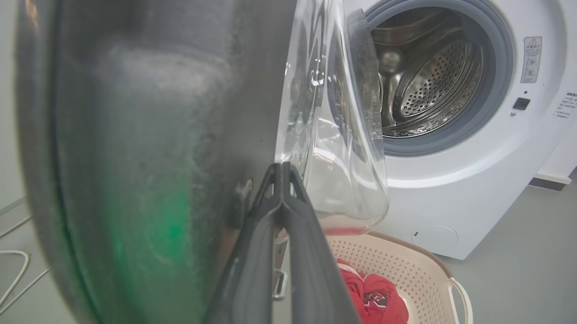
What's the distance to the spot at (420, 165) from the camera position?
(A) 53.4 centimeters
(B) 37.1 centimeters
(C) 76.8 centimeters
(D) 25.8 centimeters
(A) 53.4 centimeters

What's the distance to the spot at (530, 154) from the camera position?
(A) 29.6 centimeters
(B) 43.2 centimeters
(B) 43.2 centimeters

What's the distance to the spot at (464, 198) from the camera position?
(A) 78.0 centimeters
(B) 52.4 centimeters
(B) 52.4 centimeters

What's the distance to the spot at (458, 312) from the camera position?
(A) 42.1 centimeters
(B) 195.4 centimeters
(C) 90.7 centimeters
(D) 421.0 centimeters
(A) 42.1 centimeters

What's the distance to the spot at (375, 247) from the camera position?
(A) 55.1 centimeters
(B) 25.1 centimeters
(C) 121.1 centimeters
(A) 55.1 centimeters

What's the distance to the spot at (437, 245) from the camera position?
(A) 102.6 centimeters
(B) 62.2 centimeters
(B) 62.2 centimeters

